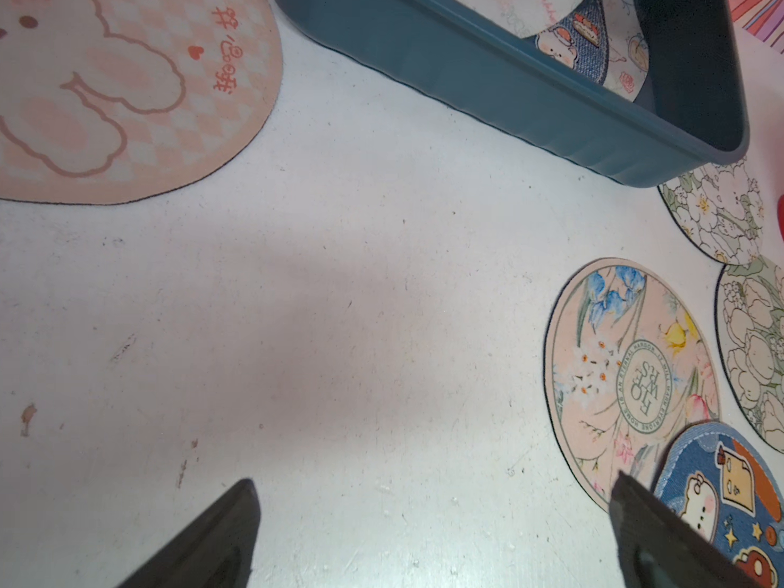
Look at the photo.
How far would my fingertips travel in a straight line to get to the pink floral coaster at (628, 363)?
8.7 inches
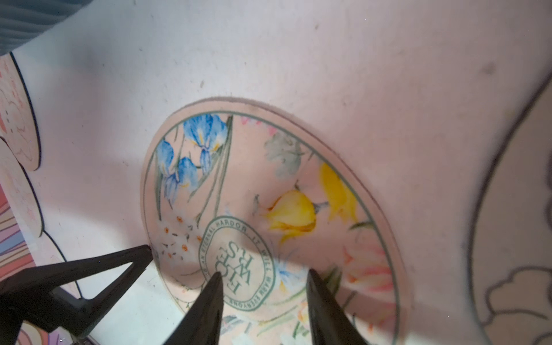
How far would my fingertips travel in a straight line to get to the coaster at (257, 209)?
1.3 inches
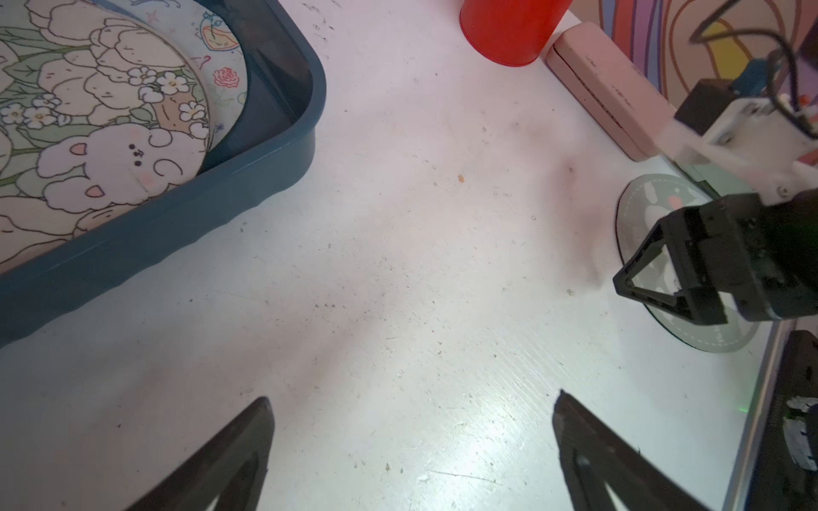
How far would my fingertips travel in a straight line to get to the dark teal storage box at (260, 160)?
5.3 inches
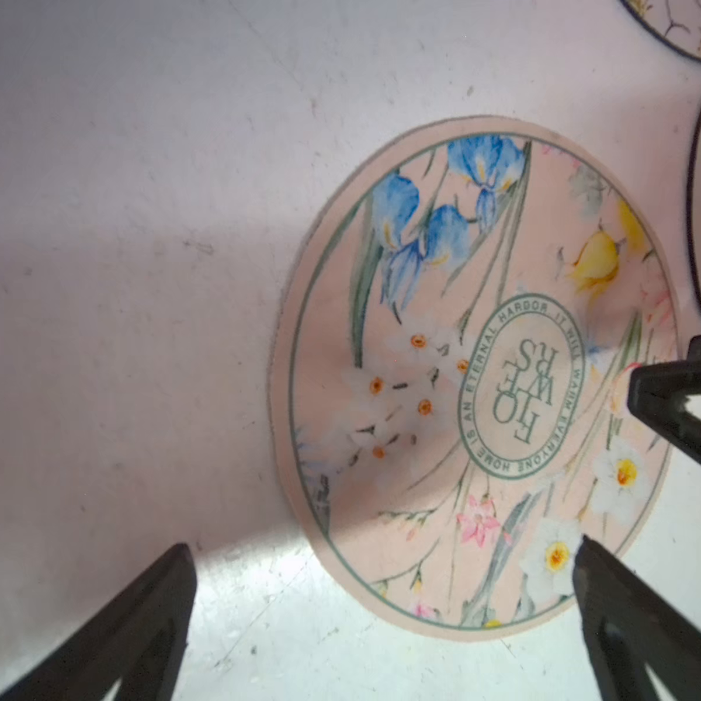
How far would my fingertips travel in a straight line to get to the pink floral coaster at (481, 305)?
3.4 inches
